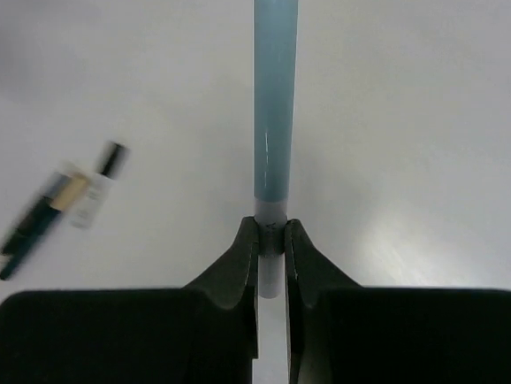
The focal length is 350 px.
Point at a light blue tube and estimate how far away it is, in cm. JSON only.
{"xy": [276, 7], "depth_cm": 10.1}
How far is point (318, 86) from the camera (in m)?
0.32
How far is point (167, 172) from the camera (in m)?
0.33
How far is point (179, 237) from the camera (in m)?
0.32
